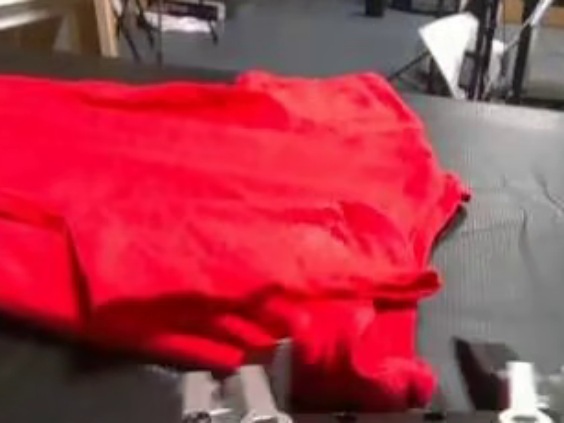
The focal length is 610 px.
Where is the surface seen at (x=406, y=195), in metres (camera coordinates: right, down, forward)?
(0.076, -0.009, 0.358)

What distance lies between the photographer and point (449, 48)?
3.122 m

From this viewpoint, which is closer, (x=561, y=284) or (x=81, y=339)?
(x=81, y=339)

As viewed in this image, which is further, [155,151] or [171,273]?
[155,151]

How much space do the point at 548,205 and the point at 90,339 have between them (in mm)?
282

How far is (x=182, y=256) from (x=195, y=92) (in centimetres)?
25.7

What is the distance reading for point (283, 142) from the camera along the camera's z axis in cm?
43.1

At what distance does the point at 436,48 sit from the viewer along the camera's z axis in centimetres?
304.5

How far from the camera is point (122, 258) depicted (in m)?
0.264

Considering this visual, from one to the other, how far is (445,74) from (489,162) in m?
2.753

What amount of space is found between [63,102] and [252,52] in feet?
12.763

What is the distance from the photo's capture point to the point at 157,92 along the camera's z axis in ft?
1.623

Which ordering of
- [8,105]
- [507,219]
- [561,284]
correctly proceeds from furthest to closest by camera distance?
[8,105]
[507,219]
[561,284]

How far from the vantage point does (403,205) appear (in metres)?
0.343

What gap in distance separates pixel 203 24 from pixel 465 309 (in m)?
4.885

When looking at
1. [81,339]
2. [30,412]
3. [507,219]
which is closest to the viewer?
[30,412]

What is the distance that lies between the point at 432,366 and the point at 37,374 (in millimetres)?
156

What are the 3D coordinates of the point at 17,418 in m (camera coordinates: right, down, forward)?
(-0.093, 0.073, 0.224)

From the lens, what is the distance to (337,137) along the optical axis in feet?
1.483

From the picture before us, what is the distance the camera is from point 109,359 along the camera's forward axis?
0.250 m

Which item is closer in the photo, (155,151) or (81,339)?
(81,339)

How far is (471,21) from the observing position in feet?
11.106

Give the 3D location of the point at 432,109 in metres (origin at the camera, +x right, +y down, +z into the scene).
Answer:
(0.138, -0.093, 0.541)
